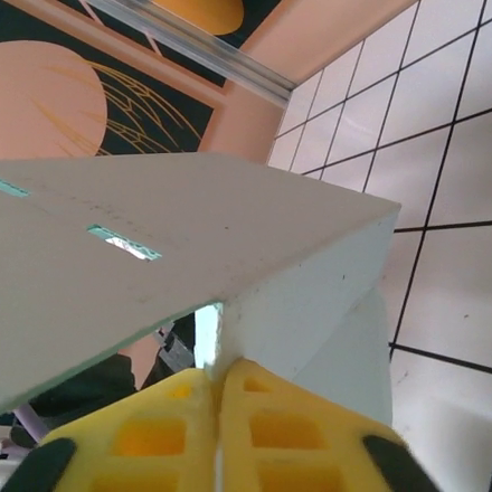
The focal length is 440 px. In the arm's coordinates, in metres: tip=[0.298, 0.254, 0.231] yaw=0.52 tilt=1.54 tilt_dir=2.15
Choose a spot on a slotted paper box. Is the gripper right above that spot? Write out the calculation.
Slotted paper box: pixel (74, 236)
Spot straight below the gripper: (216, 391)
Offset right in the picture ≈ 0.003 m
Offset up in the picture ≈ 0.028 m
Picture right, in the arm's axes = (cos(yaw), sin(yaw)) = (cos(0.52), sin(0.52)) = (0.868, 0.497)
Picture up, in the arm's axes = (-sin(yaw), cos(yaw)) = (-0.497, 0.868)
Move = offset right · picture right + offset up · picture up = 0.003 · (0.868, 0.497) + 0.028 · (-0.497, 0.868) = (-0.011, 0.026) m
New position = tip + move = (0.298, 0.254) + (-0.011, 0.026) = (0.287, 0.280) m
Length of the move = √((-0.011)² + 0.026²) = 0.028 m
Lined up (within 0.02 m)? 0.028 ≥ 0.02, so no
